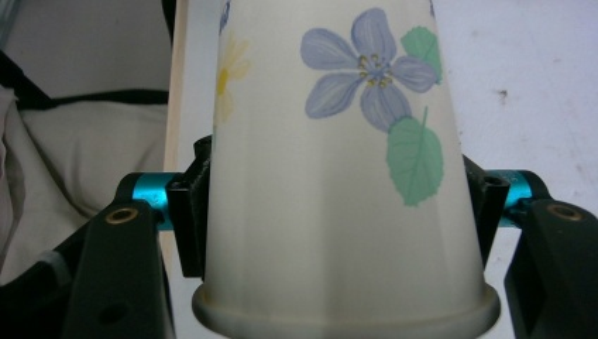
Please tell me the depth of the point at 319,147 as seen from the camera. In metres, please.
0.064 metres
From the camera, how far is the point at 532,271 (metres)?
0.065 metres
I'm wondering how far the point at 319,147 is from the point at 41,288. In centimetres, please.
6.4 centimetres
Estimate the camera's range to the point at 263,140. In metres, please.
0.067 metres
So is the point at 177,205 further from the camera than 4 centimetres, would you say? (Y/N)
Y
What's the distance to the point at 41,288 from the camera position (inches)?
2.5 inches
